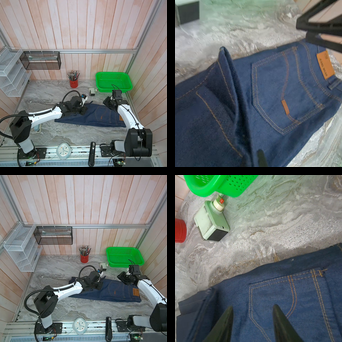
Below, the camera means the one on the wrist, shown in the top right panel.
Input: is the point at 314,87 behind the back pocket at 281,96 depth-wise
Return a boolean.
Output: True
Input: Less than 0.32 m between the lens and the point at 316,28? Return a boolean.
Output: True
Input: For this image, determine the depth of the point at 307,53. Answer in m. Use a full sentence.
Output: Relative to the camera, the point at 307,53 sits at a depth of 0.316 m.
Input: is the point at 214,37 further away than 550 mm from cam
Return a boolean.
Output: False
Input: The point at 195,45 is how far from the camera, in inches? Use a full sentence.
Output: Seen from the camera, the point at 195,45 lies at a depth of 9.4 in.
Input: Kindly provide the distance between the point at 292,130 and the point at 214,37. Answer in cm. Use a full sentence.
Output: The direct distance between the point at 292,130 and the point at 214,37 works out to 24.9 cm.
